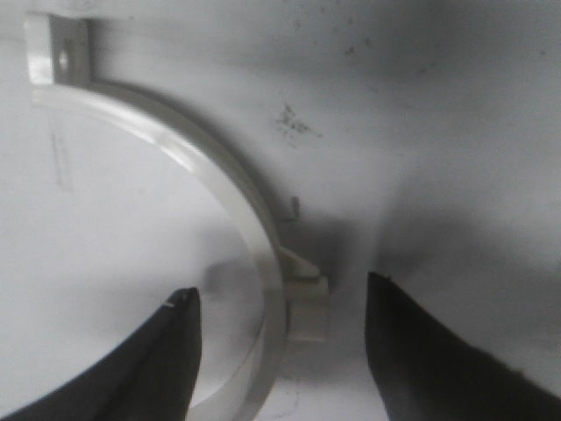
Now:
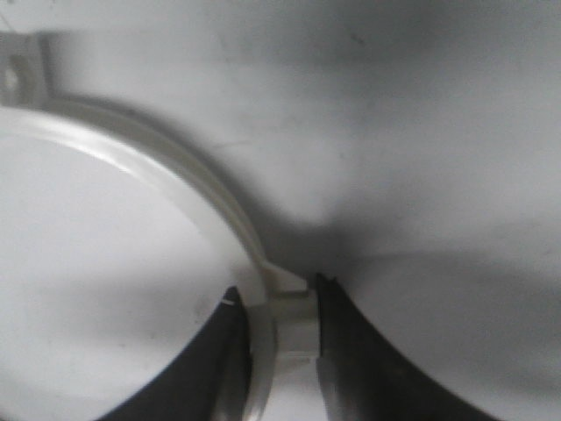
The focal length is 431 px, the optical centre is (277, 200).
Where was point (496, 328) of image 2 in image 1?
out of view
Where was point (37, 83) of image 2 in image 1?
moved
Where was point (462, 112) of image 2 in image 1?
out of view
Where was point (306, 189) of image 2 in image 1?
out of view
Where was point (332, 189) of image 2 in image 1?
out of view
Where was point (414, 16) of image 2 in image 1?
out of view
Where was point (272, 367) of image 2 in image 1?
moved
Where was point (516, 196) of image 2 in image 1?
out of view
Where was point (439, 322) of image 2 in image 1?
out of view
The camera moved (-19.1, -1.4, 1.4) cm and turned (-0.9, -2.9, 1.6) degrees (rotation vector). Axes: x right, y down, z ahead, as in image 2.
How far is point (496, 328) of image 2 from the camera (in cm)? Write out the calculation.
Same point in image 1: out of view, so can't triangulate
Depth ≈ 13.0 cm
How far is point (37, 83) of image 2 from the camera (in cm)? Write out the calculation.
Same point in image 1: it moved, so can't triangulate
Depth ≈ 9.8 cm
